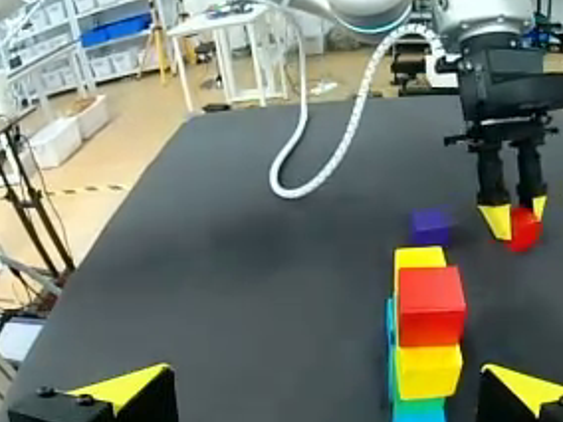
Which 3D move takes the yellow cube at (429, 373) to the purple cube at (433, 224), stated as camera left/right, up/down and forward/back distances? Measure in centimetres.
=> 3.9 centimetres to the right, 7.5 centimetres up, 18.1 centimetres forward
Seen from the camera, does the red cube at (433, 300) have to move closer or farther to get over to the purple cube at (433, 224)?
=> farther
Should the red cube at (433, 300) be slid right or left to be centred horizontally, assuming the camera doesn't move?
=> left
If the robot picked up the red cube at (433, 300), which way would it have to carry it in the image to reach the yellow cube at (429, 373), down or up?
=> down
With the gripper fingers opening to 2 centimetres, is the red cube at (433, 300) narrow enough to fit between them?
=> nope
